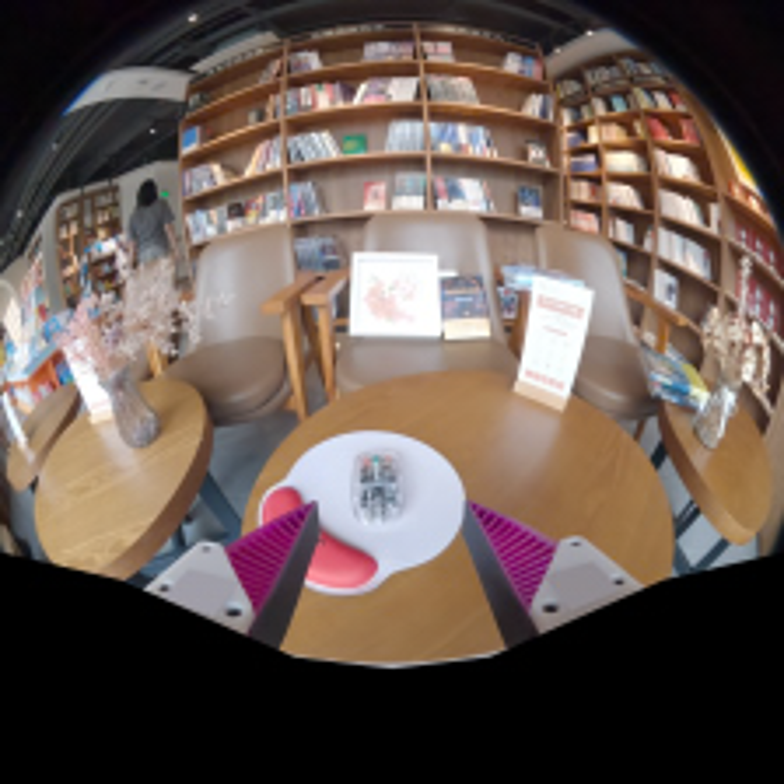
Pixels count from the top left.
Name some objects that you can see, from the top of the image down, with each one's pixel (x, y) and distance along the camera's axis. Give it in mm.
book: [355, 141], 1518 mm
book: [533, 152], 1376 mm
book: [372, 190], 1777 mm
book: [530, 197], 1617 mm
brown leather chair: [460, 243], 997 mm
white framed picture: [390, 295], 996 mm
book: [463, 299], 973 mm
white sign: [558, 313], 438 mm
brown leather chair: [246, 362], 901 mm
brown leather chair: [610, 379], 754 mm

